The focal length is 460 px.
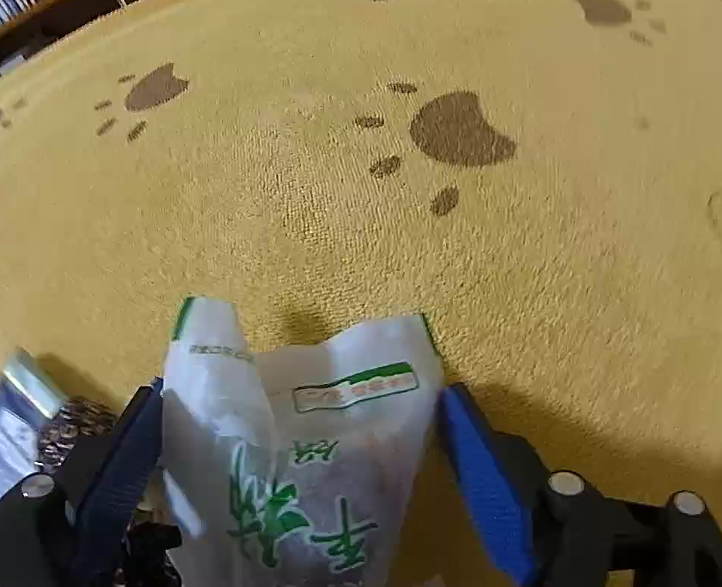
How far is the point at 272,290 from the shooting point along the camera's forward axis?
15.1 cm

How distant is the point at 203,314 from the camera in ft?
0.390

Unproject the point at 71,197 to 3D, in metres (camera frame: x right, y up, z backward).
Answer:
(-0.140, 0.046, -0.191)

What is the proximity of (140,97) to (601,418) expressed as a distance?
260mm

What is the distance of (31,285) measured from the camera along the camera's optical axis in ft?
0.557

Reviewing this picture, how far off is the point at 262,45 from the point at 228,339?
0.590ft

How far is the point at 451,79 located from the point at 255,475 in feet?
0.567

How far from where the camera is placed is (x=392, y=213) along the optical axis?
0.517ft

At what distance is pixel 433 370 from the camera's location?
120 mm

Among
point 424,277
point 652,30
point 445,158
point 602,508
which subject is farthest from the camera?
point 652,30

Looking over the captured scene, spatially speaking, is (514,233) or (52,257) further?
(52,257)

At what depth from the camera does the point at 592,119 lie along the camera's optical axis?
0.164m

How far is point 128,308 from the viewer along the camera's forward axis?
15.6 centimetres

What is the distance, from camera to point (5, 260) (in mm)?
180

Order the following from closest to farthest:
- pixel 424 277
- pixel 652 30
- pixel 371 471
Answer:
pixel 371 471
pixel 424 277
pixel 652 30

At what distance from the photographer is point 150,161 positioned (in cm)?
19.1

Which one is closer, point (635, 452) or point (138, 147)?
point (635, 452)

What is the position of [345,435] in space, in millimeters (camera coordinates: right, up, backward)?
(-3, -33, -103)

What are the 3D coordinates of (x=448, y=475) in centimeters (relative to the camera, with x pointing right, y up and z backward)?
(2.4, -4.9, -11.7)

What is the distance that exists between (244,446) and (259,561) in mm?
27

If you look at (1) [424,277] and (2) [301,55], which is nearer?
(1) [424,277]

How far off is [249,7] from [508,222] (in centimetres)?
21.7

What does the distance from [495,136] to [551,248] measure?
52mm
